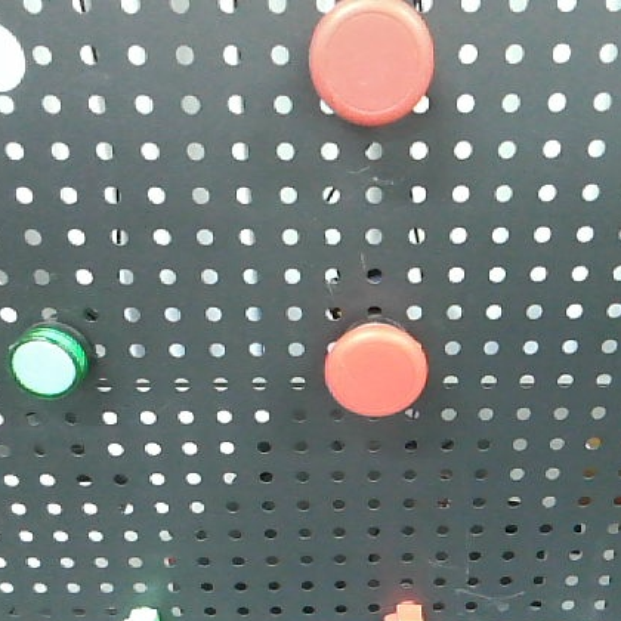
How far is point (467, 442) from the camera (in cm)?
31.3
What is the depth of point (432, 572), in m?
0.347
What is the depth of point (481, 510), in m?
0.331
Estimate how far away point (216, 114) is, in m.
0.254
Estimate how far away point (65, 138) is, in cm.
25.7
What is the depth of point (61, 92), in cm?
25.0
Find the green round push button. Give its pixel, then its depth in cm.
(46, 361), 28.1 cm
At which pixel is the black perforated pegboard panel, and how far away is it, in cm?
(221, 385), 29.9 cm
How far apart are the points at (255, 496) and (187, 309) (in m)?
0.093
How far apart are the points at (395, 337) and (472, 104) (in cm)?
8.6
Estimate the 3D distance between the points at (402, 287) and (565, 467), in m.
0.113
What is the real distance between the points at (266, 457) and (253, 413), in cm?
2.3
